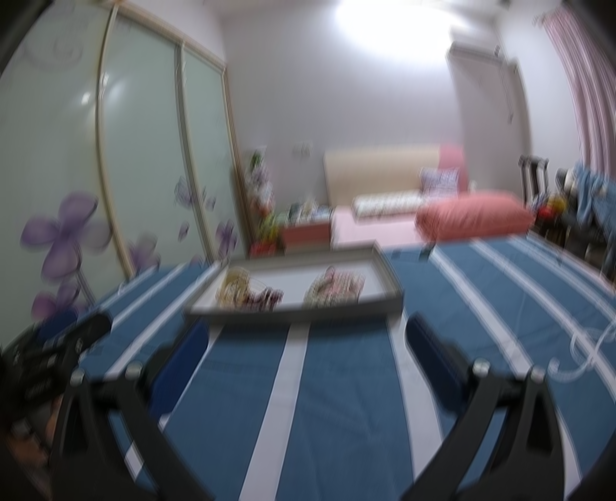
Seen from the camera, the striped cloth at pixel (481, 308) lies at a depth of 10.3 inches.
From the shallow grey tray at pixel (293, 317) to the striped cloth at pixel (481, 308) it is 10.6 inches.
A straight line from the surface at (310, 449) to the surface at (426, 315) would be 8.8 inches long.
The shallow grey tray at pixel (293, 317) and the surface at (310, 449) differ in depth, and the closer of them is the surface at (310, 449).
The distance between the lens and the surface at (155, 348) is 11.2 inches.
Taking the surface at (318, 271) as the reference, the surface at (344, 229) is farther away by 49.9 inches.
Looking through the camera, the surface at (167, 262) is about 48.7 inches away.
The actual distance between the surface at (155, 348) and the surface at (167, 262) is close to 44.5 inches.
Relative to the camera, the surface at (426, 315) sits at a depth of 11.2 inches.
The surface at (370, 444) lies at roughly 5.5 inches from the camera.
